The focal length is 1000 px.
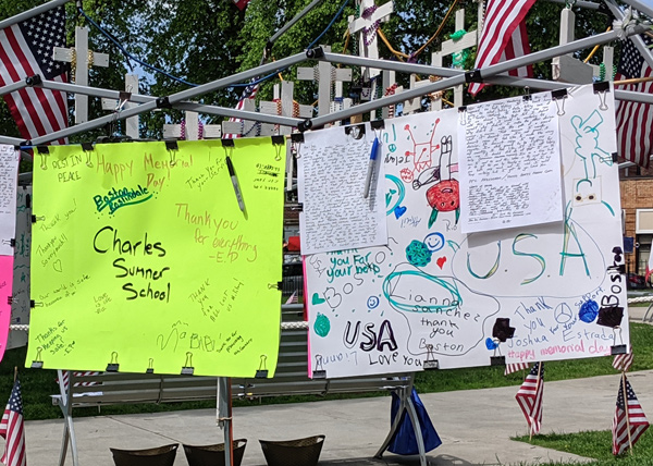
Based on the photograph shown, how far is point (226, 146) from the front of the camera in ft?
17.1

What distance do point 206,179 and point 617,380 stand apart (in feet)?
25.0

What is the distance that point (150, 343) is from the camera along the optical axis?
523cm

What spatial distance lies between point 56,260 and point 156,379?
1.30 m

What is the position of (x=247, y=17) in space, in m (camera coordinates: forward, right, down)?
(23.66, -1.87, -5.09)

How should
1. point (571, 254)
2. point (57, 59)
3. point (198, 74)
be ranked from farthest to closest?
point (198, 74)
point (57, 59)
point (571, 254)

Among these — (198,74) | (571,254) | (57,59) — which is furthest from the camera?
(198,74)

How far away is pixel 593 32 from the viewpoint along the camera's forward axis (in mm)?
21516

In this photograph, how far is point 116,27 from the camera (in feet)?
84.7

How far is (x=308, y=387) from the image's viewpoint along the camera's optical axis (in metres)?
6.80

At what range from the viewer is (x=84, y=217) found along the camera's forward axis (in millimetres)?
5438

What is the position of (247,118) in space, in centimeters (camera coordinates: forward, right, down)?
(550, -43, -63)

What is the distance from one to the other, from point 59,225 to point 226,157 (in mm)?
1060

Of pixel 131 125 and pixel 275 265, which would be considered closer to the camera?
pixel 275 265

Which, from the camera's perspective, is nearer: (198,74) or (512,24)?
(512,24)

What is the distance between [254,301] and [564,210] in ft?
5.24

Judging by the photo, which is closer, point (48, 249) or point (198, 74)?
point (48, 249)

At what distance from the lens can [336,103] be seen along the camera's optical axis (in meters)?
8.33

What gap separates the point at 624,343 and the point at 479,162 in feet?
3.56

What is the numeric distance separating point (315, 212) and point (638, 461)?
283 cm

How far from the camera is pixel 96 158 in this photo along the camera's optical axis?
545 centimetres

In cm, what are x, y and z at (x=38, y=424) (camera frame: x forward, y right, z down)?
(845, -243, 162)

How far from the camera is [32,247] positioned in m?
5.51
